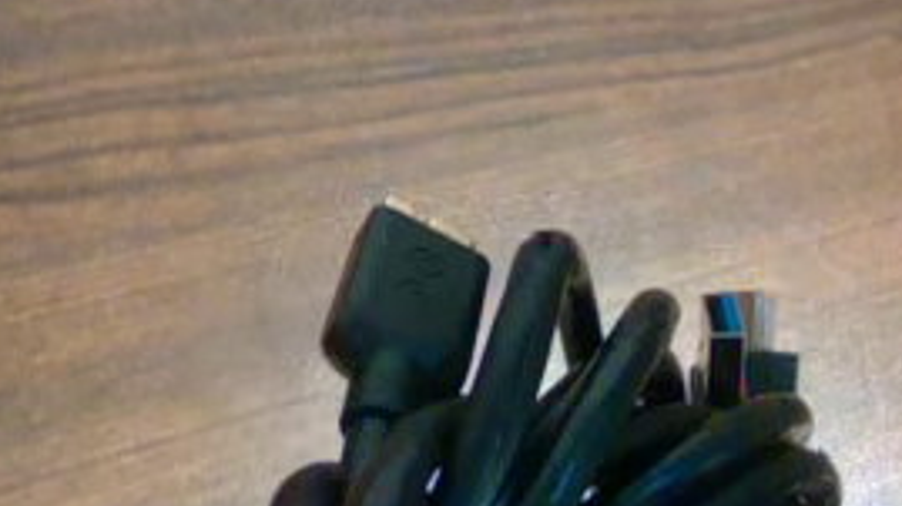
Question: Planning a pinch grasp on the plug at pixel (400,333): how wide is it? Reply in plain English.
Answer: Probably around 1.5 cm.

